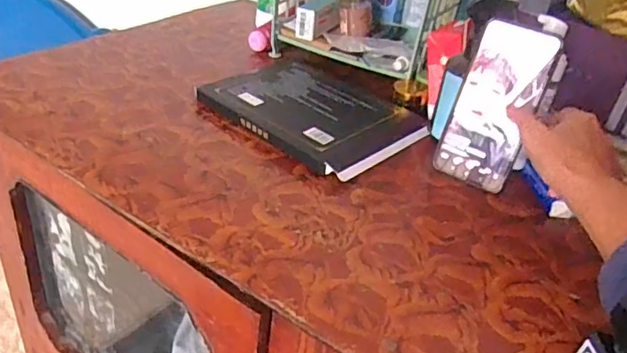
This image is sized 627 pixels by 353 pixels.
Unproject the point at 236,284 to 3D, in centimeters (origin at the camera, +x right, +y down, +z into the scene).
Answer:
(-6.0, 8.4, 43.9)

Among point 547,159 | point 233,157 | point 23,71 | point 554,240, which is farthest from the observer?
point 23,71

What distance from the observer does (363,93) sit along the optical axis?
0.678m

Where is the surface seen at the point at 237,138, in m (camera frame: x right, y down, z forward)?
(-0.081, -0.041, 0.601)

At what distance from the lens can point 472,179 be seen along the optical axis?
1.876 ft

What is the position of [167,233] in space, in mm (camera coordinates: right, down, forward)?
(-123, 48, 476)

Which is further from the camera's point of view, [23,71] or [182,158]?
[23,71]

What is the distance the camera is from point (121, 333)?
26.37 inches

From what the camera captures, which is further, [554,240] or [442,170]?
[442,170]

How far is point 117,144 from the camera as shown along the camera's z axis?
1.876 ft

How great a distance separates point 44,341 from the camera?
0.800m

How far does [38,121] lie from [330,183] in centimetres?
31.3

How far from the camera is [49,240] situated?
0.689 meters

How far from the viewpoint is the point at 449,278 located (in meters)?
0.460

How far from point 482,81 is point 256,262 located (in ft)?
0.933

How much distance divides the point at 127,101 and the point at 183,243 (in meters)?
0.247

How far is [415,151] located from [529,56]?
15.1 cm

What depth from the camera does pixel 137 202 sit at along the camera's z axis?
19.79 inches

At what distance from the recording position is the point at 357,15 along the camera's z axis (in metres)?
0.758

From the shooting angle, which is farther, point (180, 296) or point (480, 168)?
point (480, 168)

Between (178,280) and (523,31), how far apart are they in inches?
15.43

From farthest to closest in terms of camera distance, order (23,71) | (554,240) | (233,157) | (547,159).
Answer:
(23,71) > (233,157) > (554,240) > (547,159)

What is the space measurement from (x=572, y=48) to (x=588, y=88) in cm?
4.6
